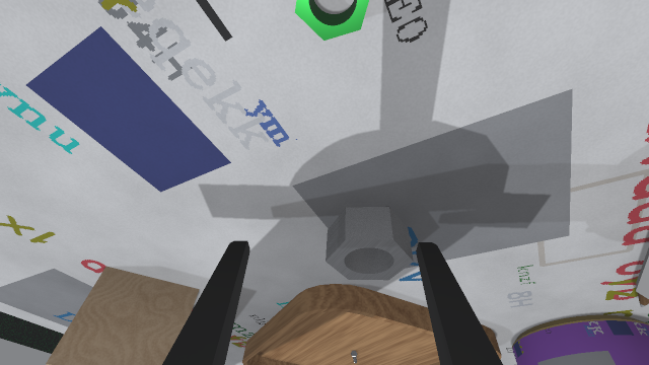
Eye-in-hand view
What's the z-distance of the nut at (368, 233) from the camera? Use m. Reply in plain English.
Roughly 0.122 m from the viewpoint.

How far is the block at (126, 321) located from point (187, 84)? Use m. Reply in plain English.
Around 0.146 m.

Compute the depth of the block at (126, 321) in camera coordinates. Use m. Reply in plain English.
I'd say 0.171 m.

